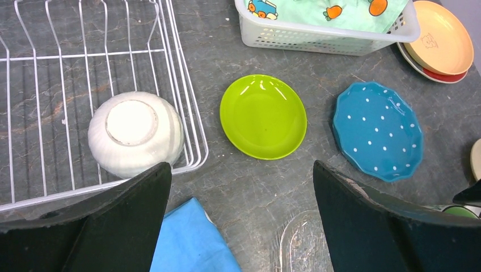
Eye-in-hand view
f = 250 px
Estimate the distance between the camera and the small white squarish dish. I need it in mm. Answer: 273 millimeters
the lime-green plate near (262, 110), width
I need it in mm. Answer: 149 millimeters
